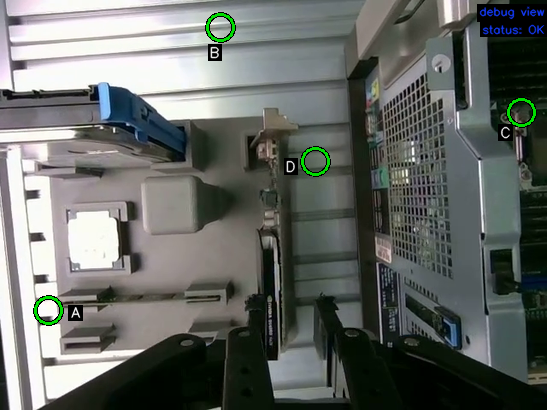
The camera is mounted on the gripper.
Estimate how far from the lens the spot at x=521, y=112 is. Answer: 28.8 cm
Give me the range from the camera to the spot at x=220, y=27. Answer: 30.4 cm
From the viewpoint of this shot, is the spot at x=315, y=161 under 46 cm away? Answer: yes
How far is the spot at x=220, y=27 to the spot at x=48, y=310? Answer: 31.0 cm
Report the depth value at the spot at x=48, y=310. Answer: 31.6 cm
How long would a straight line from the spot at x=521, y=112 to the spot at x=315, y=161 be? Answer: 18.2 cm
